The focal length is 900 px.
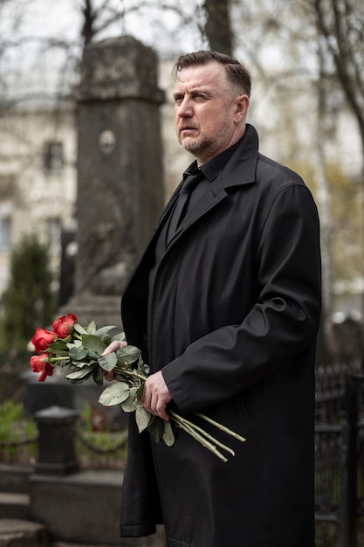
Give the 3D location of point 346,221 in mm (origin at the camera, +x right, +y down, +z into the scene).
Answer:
(6031, -1899, 33000)

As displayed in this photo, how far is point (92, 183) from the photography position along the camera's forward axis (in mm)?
8609

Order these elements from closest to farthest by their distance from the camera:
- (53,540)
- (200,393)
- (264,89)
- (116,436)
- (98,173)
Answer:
(200,393) → (53,540) → (116,436) → (98,173) → (264,89)

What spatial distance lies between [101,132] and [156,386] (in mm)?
6073

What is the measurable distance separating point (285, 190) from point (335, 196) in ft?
103

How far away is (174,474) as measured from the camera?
2904 mm

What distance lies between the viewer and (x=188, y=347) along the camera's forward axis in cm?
285

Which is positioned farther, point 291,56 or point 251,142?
point 291,56

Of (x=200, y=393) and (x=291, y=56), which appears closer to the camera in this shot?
(x=200, y=393)

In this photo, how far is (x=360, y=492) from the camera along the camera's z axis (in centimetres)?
538

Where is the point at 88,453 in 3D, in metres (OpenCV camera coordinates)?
(-0.67, 1.28, 6.43)

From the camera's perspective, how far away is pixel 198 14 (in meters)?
8.27

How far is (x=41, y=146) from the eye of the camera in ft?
64.6

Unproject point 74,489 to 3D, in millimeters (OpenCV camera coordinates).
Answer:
(-707, 1423, 5945)

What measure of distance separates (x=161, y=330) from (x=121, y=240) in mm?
5566

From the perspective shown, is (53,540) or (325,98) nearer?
(53,540)

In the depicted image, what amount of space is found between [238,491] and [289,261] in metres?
0.72

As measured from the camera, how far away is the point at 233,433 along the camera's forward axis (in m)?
2.74

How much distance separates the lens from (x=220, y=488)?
9.05ft

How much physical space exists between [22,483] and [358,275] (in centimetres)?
3648

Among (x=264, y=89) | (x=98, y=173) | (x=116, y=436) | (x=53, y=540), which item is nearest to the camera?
(x=53, y=540)

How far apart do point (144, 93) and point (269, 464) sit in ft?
20.2

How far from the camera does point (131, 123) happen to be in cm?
848
